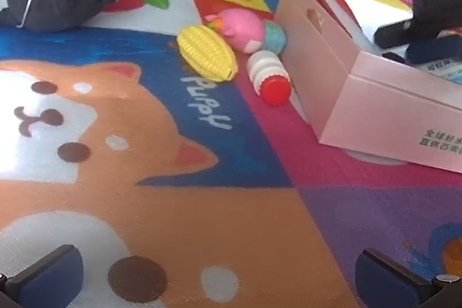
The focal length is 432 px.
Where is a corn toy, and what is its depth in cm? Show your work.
Pixel: (207, 54)
Edge pixels: (193, 69), (221, 37)
Span in the image = sqrt((221 - 193)^2 + (69 - 37)^2) = 43 px
Real span ≈ 3.2 cm
Depth = focal length * real span / span in the image = 432 * 3.2 / 43 = 32.1 cm
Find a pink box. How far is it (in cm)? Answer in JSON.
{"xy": [418, 91], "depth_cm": 26.1}
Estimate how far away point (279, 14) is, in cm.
41.7
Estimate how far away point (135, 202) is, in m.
0.20
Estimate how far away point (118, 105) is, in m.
0.26
